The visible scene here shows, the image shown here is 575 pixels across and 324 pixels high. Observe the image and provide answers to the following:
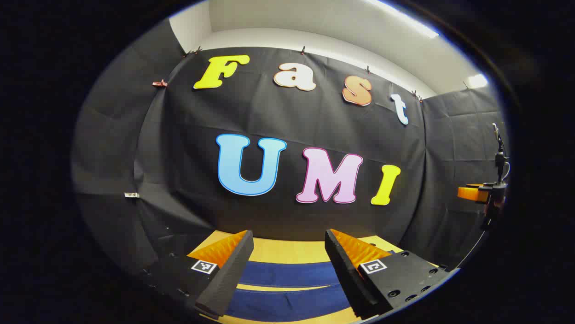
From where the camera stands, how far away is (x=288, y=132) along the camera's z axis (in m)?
0.731

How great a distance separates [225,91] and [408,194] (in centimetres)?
142.4

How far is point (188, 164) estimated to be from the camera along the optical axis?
67.5 centimetres

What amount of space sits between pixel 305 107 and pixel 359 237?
3.194 ft

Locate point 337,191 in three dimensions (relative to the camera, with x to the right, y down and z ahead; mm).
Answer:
(269, 180, 750)

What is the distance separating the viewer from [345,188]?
0.746 meters

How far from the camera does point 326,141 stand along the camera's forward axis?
74.6cm

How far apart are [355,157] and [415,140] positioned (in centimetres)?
61.5

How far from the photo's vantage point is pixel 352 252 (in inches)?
3.28

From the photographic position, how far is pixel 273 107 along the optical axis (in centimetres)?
72.7

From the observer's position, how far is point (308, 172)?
73.6cm

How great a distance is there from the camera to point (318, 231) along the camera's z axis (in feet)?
2.444

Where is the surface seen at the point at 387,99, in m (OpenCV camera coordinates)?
(0.703, -0.511, 0.778)

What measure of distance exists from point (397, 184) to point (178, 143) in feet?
4.566

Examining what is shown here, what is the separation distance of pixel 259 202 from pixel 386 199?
2.573 ft

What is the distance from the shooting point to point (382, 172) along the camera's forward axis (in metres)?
0.768

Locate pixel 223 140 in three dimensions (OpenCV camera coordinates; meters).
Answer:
(-0.326, -0.125, 0.688)

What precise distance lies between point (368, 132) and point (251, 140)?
0.662 m
